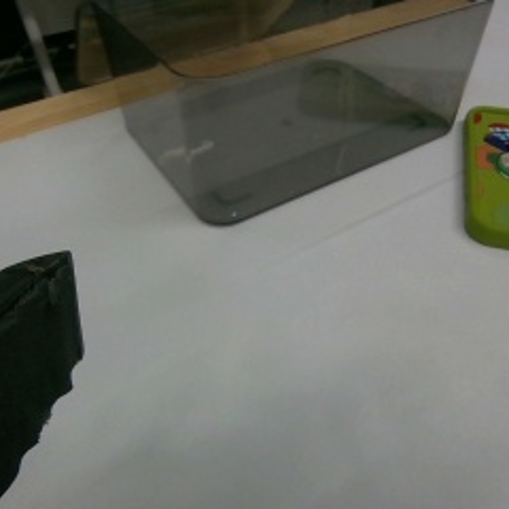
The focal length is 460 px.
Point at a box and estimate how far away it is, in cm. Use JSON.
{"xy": [281, 92], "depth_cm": 24.7}
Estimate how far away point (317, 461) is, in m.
0.193
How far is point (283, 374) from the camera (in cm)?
22.2
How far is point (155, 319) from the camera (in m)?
0.245
